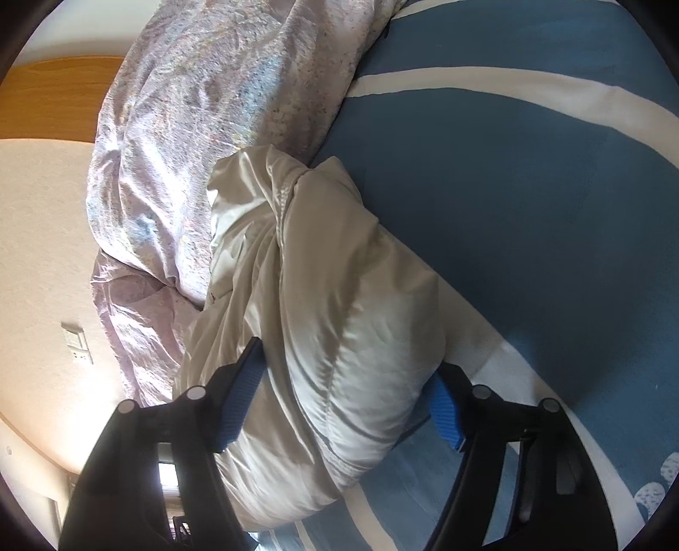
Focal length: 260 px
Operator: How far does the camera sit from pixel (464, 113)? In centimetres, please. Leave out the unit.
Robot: 11.1
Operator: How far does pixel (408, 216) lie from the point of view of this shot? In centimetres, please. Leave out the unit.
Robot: 14.1
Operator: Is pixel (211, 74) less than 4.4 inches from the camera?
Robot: no
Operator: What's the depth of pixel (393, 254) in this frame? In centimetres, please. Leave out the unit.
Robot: 8.9
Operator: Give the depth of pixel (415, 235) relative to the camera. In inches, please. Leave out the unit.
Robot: 5.3
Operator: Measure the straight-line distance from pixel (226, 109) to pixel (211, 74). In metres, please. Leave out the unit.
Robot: 0.049
